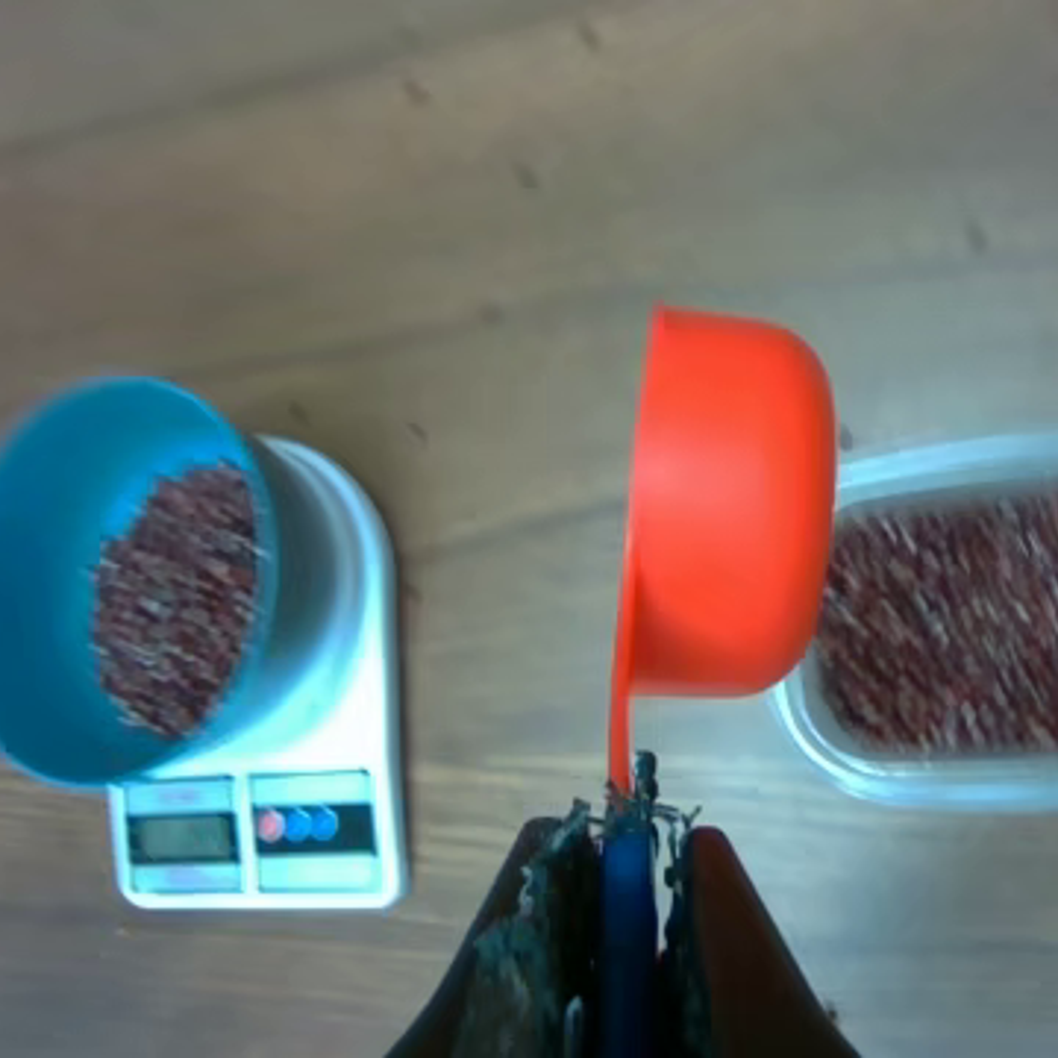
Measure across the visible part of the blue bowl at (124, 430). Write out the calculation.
True span ≈ 16.7 cm
Opposite edges: (113, 380), (113, 780)
Span in the image = 780 − 380 = 400 px
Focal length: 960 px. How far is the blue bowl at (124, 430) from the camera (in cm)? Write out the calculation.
Depth = focal length × true span / span in the image = 960 × 16.7 / 400 = 40.1 cm
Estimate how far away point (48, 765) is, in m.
0.384
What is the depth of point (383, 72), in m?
0.507
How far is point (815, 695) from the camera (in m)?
0.357
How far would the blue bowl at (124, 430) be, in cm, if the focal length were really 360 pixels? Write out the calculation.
Depth = focal length × true span / span in the image = 360 × 16.7 / 400 = 15.0 cm
